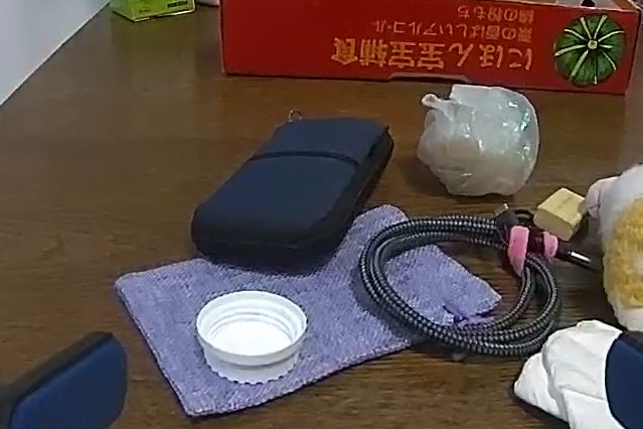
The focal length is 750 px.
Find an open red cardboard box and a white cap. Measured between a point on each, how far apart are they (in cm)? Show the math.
Open red cardboard box: at (428, 47), depth ≈ 56.5 cm
White cap: at (252, 334), depth ≈ 26.9 cm
Gap in the image plane ≈ 17.2 cm
Depth gap = 56.5 − 26.9 = 29.6 cm
Total distance = √(gap in the image plane² + depth gap²) = √(17.2² + 29.6²) = 34.2 cm
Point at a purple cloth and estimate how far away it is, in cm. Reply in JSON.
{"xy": [302, 319], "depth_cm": 28.0}
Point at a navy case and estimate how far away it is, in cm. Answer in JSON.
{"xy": [292, 203], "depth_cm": 34.1}
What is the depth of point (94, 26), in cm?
71.7
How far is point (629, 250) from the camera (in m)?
0.291
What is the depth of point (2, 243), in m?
0.347
